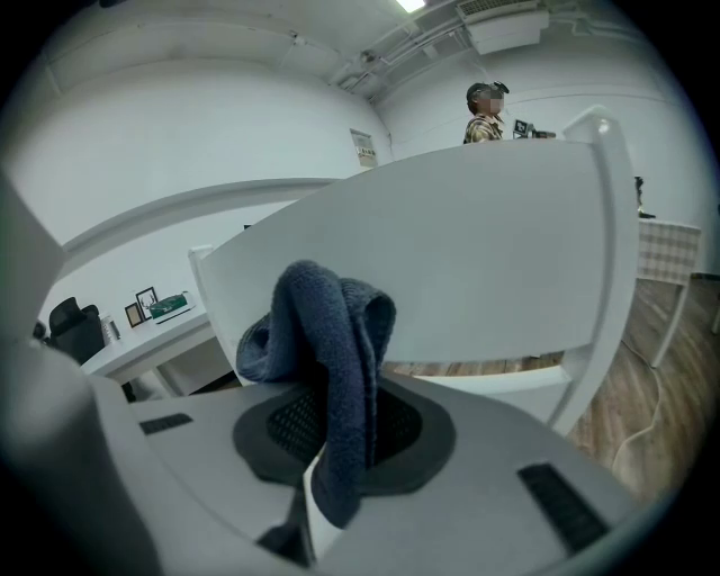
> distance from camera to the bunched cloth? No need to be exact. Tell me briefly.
The depth of the bunched cloth is 58 mm.
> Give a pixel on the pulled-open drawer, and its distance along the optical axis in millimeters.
This photo doesn't show any pulled-open drawer.
